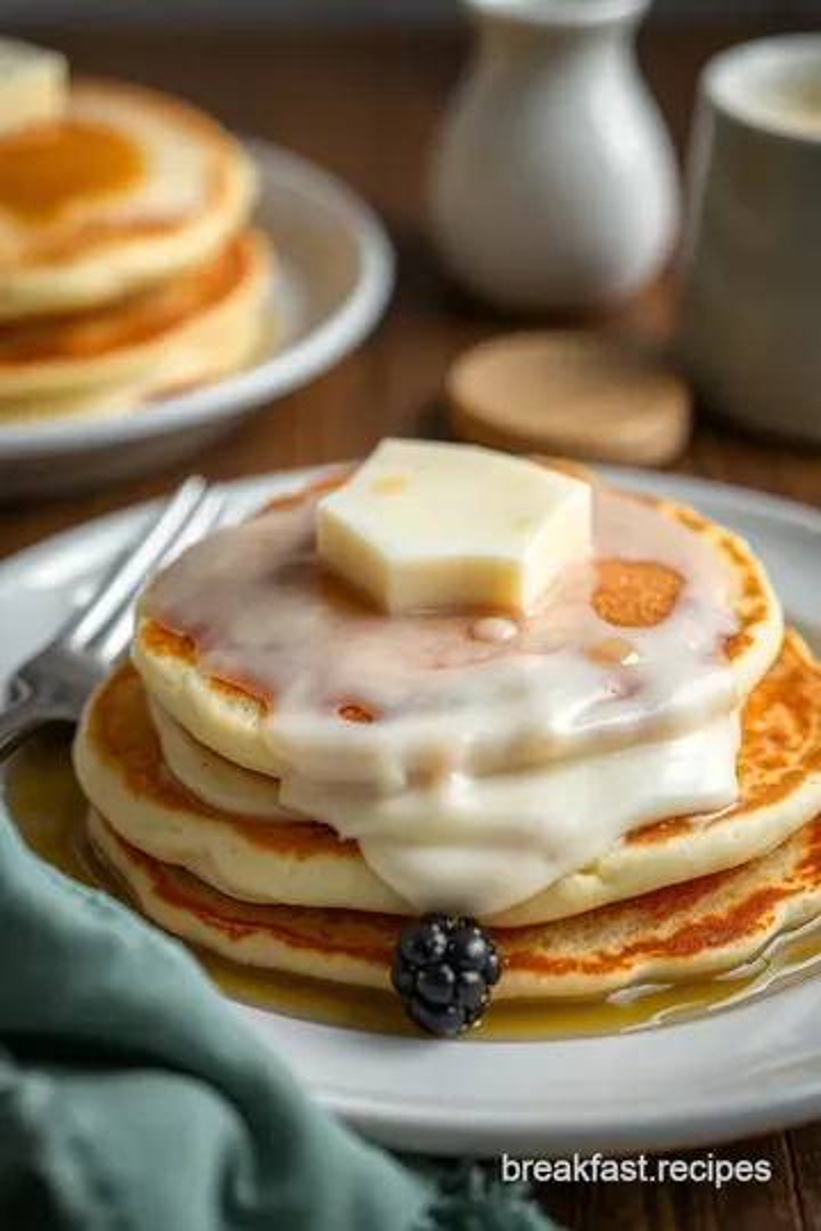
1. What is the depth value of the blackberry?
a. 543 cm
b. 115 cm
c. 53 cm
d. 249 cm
c
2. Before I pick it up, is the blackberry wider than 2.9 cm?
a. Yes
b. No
b
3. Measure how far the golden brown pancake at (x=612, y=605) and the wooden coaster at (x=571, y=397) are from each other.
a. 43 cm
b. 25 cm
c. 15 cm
b
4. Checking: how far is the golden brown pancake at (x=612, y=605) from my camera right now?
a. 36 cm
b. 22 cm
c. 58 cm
c
